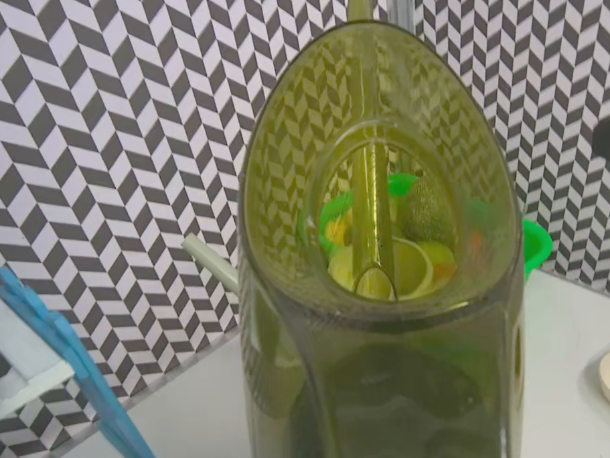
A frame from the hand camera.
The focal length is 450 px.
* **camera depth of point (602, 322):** 57.6 cm
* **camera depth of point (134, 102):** 61.1 cm
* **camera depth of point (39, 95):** 55.1 cm
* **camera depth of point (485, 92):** 76.7 cm
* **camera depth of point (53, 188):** 57.7 cm
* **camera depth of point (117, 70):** 59.3 cm
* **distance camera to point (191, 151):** 67.1 cm
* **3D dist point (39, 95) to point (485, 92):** 62.1 cm
